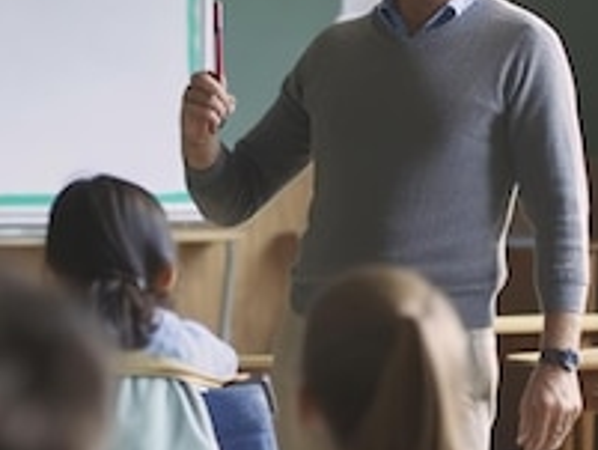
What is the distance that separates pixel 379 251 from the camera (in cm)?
391

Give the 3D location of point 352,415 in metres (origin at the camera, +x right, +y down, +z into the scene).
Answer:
(0.05, 0.19, 2.42)

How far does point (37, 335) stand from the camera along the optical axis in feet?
4.21

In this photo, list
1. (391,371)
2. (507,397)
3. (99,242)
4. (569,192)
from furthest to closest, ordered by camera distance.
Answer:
(507,397) → (569,192) → (99,242) → (391,371)

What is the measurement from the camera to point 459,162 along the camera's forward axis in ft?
12.9

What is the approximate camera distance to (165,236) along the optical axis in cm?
338

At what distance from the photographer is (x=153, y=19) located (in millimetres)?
7311

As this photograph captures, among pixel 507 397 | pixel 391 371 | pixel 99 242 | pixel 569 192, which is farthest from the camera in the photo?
pixel 507 397

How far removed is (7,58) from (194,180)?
316 cm

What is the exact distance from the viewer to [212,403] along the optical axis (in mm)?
3811

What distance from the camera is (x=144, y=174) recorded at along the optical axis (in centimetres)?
730

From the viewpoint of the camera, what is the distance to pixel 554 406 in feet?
12.7

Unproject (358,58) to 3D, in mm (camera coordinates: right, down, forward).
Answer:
(98, -274, 4015)

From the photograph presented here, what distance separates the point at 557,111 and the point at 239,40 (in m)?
3.68

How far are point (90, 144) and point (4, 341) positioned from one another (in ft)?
19.7

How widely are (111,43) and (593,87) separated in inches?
65.6

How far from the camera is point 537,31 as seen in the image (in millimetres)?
3944

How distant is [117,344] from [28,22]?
407 centimetres

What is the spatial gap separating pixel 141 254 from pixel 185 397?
0.25 meters

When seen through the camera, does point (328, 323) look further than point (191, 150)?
No

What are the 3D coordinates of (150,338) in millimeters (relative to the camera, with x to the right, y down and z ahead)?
(-198, 151, 3245)

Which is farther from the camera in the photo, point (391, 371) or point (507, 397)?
point (507, 397)
